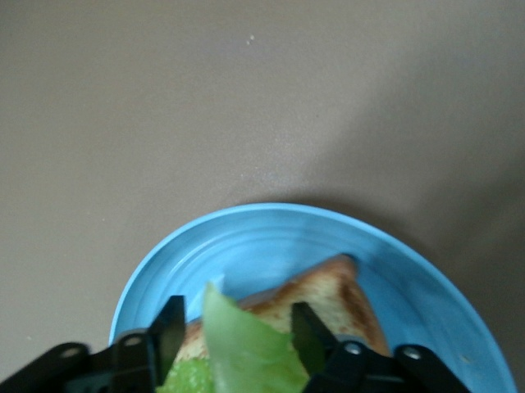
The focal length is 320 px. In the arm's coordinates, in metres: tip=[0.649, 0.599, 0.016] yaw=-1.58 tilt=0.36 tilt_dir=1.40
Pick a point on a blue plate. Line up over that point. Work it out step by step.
Blue plate: at (247, 247)
Where the gripper would land: (243, 313)
Error right in the picture ~ 0.000 m
Error up in the picture ~ 0.032 m
Picture right, in the arm's axes = (cos(yaw), sin(yaw)) = (cos(-1.58), sin(-1.58)) = (-0.009, -1.000)
Picture up, in the arm's axes = (-sin(yaw), cos(yaw)) = (1.000, -0.009)
Move = error right * picture right + error up * picture up = 0.000 * (-0.009, -1.000) + 0.032 * (1.000, -0.009) = (0.032, 0.000) m
New position = tip + move = (0.649, 0.599) + (0.032, 0.000) = (0.681, 0.599) m
Distance to move = sqrt(0.032**2 + 0.000**2) = 0.032 m
Already lined up (within 0.02 m)? 0.032 >= 0.02, so no
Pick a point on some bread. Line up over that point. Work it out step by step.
Bread: at (329, 286)
Where the gripper would land: (243, 313)
Error right in the picture ~ 0.046 m
Error up in the picture ~ 0.021 m
Picture right, in the arm's axes = (cos(yaw), sin(yaw)) = (cos(-1.58), sin(-1.58)) = (-0.009, -1.000)
Picture up, in the arm's axes = (-sin(yaw), cos(yaw)) = (1.000, -0.009)
Move = error right * picture right + error up * picture up = 0.046 * (-0.009, -1.000) + 0.021 * (1.000, -0.009) = (0.021, -0.046) m
New position = tip + move = (0.649, 0.599) + (0.021, -0.046) = (0.670, 0.553) m
Distance to move = sqrt(0.021**2 + (-0.046)**2) = 0.051 m
Already lined up (within 0.02 m)? 0.051 >= 0.02, so no
